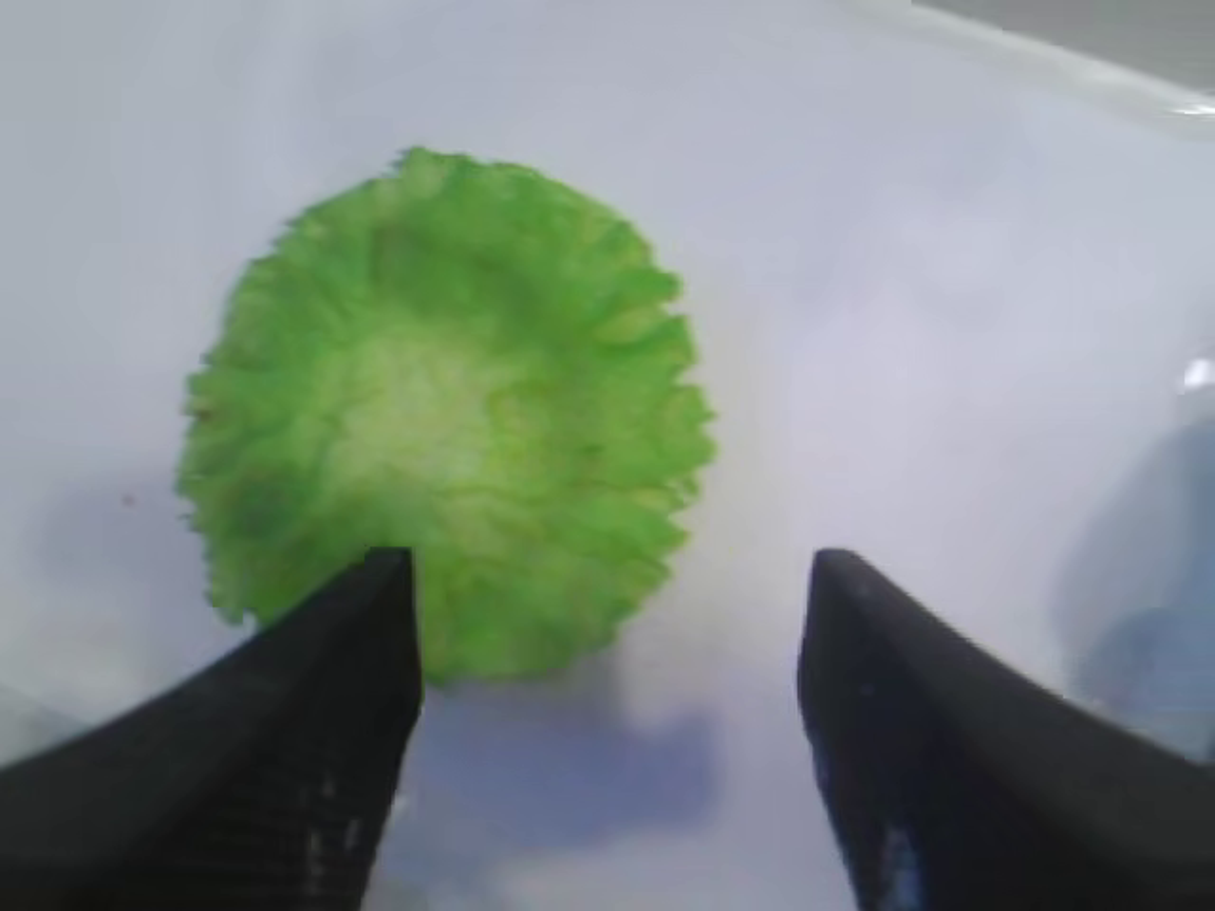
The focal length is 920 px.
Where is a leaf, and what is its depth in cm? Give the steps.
Location: (450, 488)
Edges: (215, 341), (697, 493)
Size in pixels = √((697 − 215)² + (493 − 341)²) = 505 px
Real size ≈ 11.2 cm
Depth = focal length × real size ÷ size in pixels = 920 × 11.2 ÷ 505 = 20.4 cm
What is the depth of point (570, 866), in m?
0.218
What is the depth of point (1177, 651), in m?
0.202
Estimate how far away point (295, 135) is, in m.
0.226
